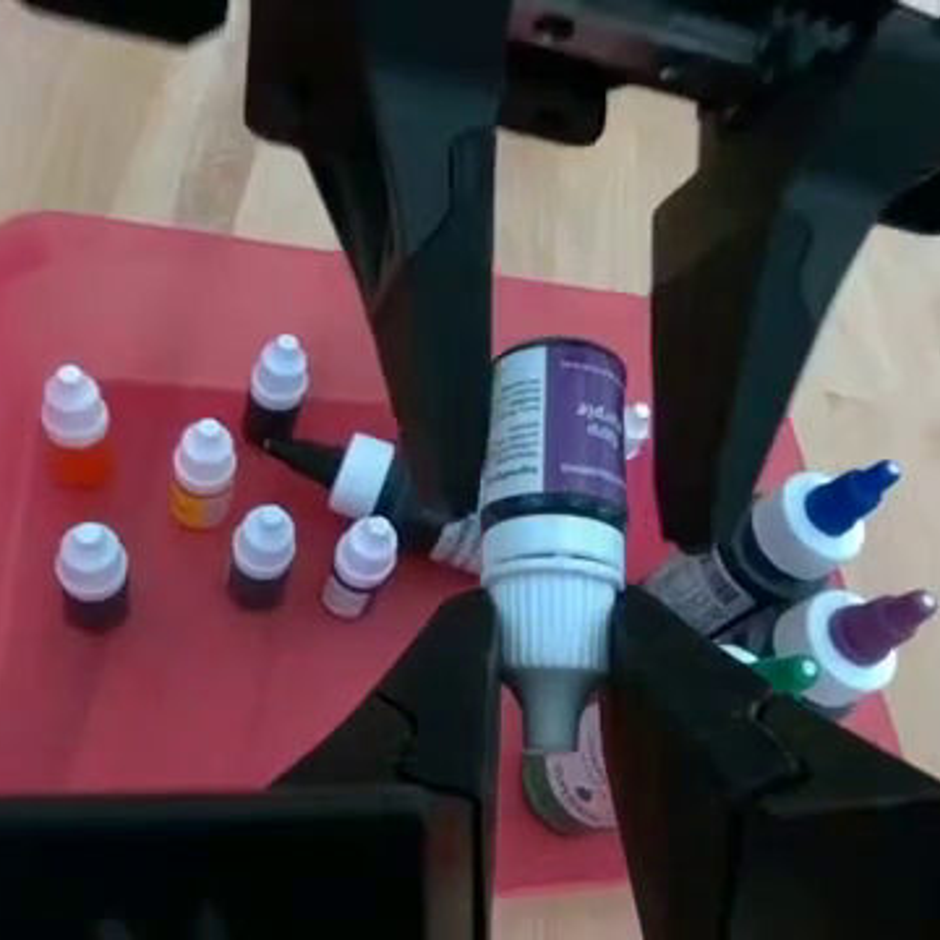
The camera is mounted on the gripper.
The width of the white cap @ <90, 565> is 1.7 cm.
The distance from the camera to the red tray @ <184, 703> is 24.4 cm.
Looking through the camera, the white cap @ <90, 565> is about 21.5 cm away.
